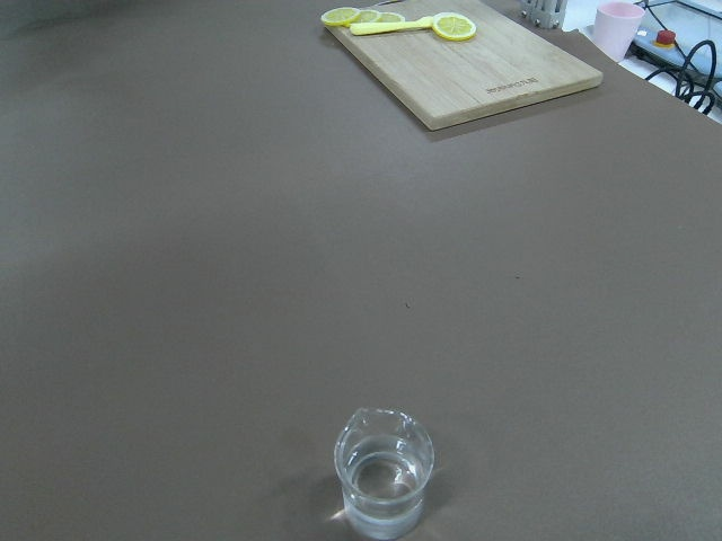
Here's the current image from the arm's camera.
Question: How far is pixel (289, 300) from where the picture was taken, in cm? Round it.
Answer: 41 centimetres.

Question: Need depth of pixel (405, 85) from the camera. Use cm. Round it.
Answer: 62 centimetres.

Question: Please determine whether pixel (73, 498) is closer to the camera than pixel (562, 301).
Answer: Yes.

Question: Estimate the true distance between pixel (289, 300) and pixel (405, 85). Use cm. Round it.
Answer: 34 centimetres.

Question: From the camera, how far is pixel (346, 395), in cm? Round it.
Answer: 35 centimetres.

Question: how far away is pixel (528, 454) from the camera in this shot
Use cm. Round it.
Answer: 32 centimetres.

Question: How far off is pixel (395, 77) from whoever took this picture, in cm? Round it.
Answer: 63 centimetres.

